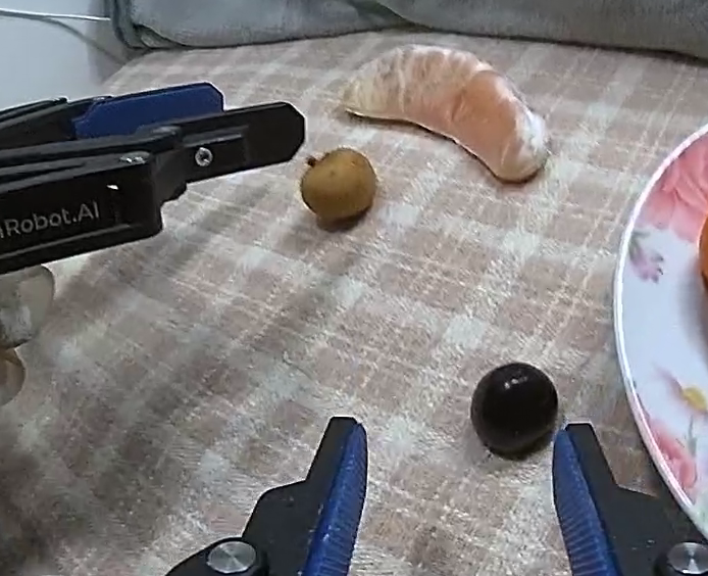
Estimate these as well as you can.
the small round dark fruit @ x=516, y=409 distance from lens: 15.9 cm
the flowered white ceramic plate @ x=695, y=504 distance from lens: 11.0 cm
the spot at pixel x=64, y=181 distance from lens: 12.8 cm
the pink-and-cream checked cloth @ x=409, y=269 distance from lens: 22.4 cm
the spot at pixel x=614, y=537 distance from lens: 8.1 cm
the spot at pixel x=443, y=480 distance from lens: 17.0 cm
